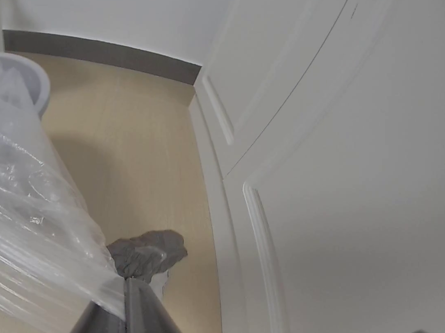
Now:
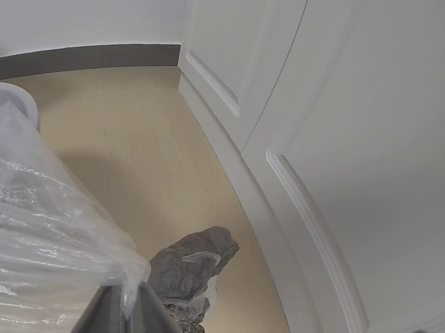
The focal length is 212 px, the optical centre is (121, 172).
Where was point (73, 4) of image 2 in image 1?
[113, 1]
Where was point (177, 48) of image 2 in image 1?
[198, 68]
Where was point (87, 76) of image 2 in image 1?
[108, 72]
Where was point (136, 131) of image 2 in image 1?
[136, 134]
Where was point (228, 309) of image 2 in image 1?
[170, 315]
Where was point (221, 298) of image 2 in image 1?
[167, 299]
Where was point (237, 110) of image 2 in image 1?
[230, 139]
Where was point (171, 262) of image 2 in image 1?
[125, 249]
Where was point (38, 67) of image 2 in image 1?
[65, 51]
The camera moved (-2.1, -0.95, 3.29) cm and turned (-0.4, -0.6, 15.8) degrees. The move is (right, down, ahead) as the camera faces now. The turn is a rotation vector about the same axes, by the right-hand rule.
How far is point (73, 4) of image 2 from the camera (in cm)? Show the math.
Same point in image 1: (113, 1)
Lens distortion: too large to triangulate
Estimated depth: about 60.3 cm
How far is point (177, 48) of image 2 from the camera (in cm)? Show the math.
Same point in image 1: (198, 68)
Lens distortion: too large to triangulate
Estimated depth: about 76.5 cm
